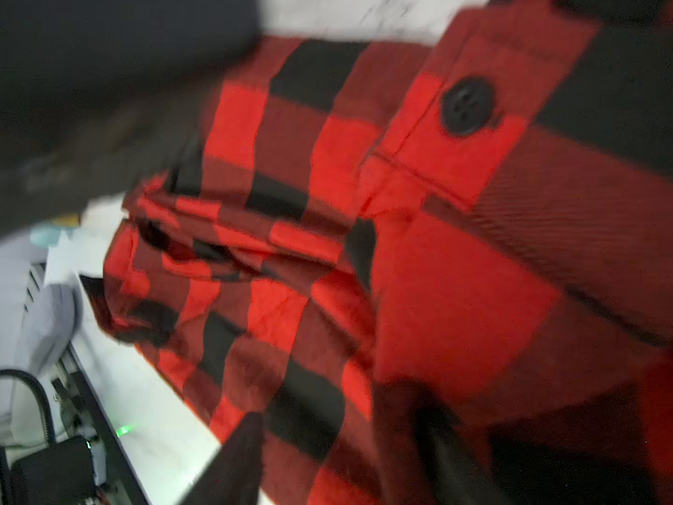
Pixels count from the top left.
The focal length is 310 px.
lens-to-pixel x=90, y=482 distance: 12.0 inches
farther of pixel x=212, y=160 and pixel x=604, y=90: Pixel x=212, y=160
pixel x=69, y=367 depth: 15.2 inches
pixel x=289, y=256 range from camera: 6.5 inches
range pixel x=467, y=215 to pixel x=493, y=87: 1.1 inches
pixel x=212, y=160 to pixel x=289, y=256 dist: 3.2 inches
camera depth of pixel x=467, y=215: 3.3 inches
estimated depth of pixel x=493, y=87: 2.9 inches
